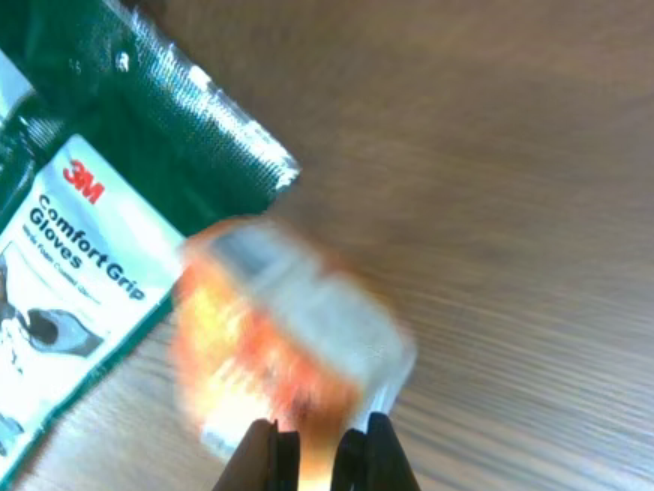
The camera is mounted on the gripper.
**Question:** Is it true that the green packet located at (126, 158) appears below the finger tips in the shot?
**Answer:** no

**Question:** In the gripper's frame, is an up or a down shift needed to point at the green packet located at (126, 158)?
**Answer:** up

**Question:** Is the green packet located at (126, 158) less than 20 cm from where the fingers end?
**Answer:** yes

